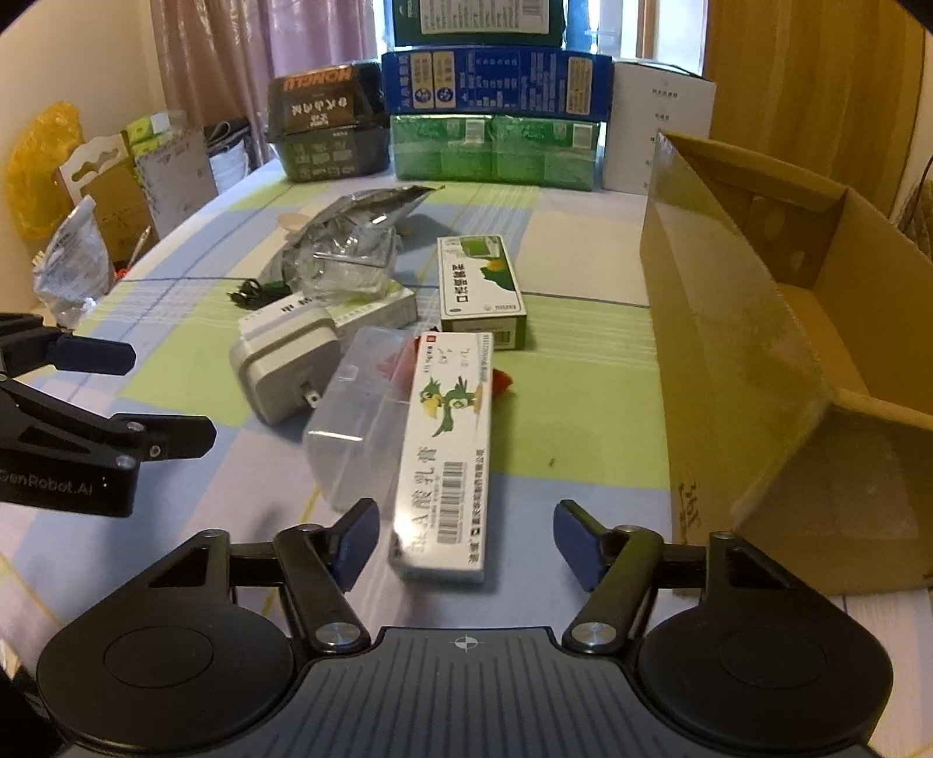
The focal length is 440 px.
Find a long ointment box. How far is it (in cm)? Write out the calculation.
Location: (446, 449)
Edge pixels: (401, 453), (488, 458)
Span in the image = √((488 - 401)² + (458 - 453)²) = 87 px
Actual span ≈ 3.9 cm
Depth = focal length · actual span / span in the image = 440 · 3.9 / 87 = 19.7 cm
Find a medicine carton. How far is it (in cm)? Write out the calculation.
Location: (481, 289)
Edge pixels: (439, 294), (521, 292)
Span in the image = √((521 - 439)² + (294 - 292)²) = 82 px
Actual span ≈ 5.6 cm
Depth = focal length · actual span / span in the image = 440 · 5.6 / 82 = 30.0 cm
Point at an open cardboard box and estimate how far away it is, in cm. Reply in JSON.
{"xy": [776, 350], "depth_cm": 10.9}
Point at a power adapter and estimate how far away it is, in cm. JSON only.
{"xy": [286, 365], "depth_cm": 21.8}
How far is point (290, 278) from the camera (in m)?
0.31
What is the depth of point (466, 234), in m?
0.42
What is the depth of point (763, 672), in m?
0.04
